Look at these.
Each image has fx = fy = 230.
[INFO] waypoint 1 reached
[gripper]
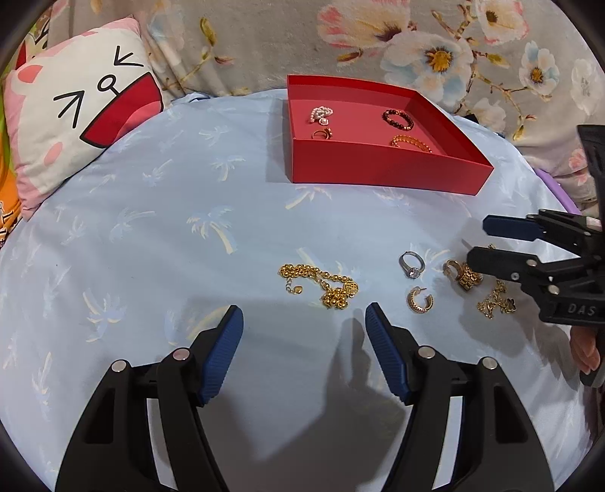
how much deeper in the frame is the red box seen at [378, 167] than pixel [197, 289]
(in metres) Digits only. 0.067
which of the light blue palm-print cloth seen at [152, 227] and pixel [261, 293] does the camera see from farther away light blue palm-print cloth seen at [152, 227]
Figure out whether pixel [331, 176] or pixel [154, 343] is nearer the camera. pixel [154, 343]
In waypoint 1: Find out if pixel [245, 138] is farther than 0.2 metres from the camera Yes.
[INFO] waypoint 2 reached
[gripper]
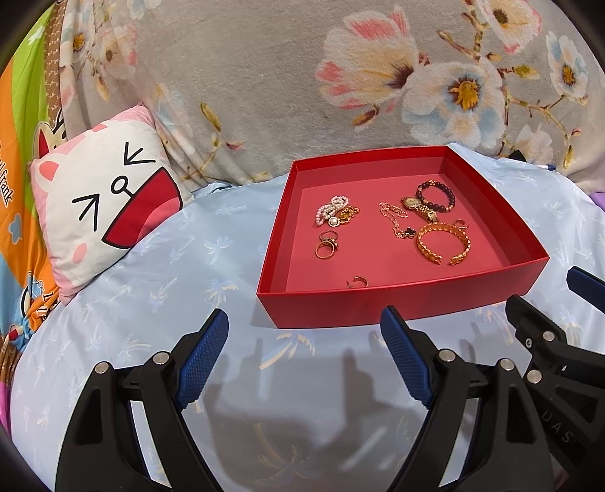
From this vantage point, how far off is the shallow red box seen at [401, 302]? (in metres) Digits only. 0.145
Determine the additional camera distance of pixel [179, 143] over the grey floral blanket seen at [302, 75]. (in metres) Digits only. 0.125
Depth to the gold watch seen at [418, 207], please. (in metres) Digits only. 0.255
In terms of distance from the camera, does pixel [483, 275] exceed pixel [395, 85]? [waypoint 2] No.
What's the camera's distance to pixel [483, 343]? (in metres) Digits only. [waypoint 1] 0.117
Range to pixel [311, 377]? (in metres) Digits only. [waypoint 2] 0.142
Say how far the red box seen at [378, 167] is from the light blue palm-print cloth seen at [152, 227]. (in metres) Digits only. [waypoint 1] 0.211
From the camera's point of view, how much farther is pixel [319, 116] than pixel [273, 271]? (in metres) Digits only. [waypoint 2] 0.179
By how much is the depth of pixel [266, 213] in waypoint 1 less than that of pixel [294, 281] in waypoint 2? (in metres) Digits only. 0.035
